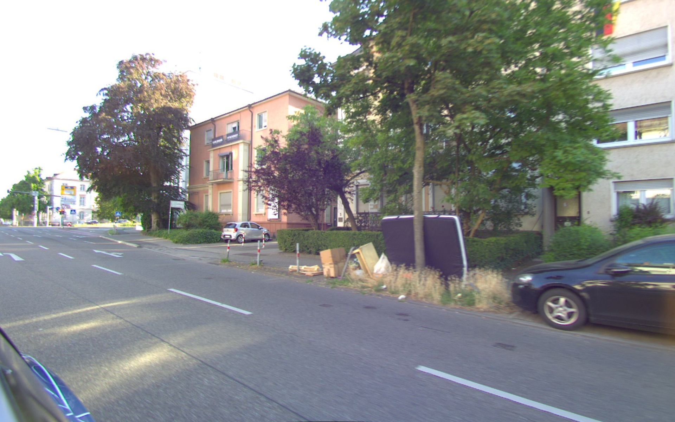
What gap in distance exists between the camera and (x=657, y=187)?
1283 cm

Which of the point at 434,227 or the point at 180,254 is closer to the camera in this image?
the point at 434,227

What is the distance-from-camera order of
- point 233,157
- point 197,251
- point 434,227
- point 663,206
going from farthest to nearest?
point 233,157 > point 197,251 > point 663,206 > point 434,227

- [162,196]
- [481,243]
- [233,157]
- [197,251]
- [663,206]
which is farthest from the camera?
[162,196]

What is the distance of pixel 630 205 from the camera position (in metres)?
12.1

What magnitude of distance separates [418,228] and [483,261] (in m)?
3.27

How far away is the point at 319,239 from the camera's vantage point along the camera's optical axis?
14.3m

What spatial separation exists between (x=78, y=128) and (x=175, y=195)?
10.8 m

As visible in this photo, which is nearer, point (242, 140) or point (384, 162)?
point (384, 162)

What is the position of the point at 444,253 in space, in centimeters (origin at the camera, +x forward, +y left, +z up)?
(790, -252, -96)

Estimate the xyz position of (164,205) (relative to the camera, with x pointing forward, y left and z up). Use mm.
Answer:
(33381, 15971, 434)

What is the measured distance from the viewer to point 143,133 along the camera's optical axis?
2890 centimetres

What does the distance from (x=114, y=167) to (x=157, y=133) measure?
5.77 metres

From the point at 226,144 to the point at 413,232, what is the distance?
26902 mm

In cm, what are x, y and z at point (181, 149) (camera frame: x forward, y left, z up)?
(3947, 1695, 662)

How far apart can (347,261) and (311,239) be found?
4.51 m

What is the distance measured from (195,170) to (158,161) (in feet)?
19.2

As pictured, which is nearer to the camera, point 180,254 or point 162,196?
point 180,254

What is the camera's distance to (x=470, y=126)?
6663 millimetres

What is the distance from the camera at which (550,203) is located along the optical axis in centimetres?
1511

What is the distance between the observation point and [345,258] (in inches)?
400

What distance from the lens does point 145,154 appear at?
3099 centimetres

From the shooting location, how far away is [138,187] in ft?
111
